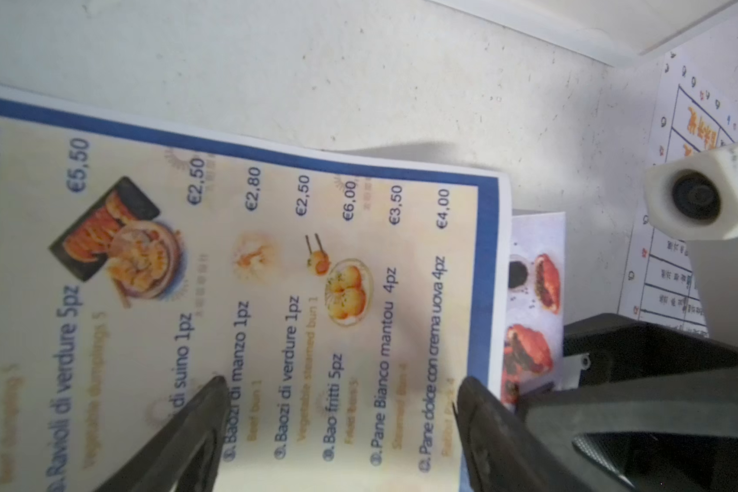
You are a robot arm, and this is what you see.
How far ahead of the fingertips is the white dotted table sheet at [677, 121], measured along the gripper's pointing direction? [inches] Roughly is fine. Digits only.
=> 6
Could you estimate how far the blue-bordered food menu at [253, 265] is from the fingertips of the gripper? [inches] Roughly is fine. Digits only.
=> 2
If I want the fingers aimed exactly at the white dotted table sheet at [677, 121], how do I shift them without going forward? [inches] Roughly is fine. Digits only. Count right and up as positive.
=> [9, 2]
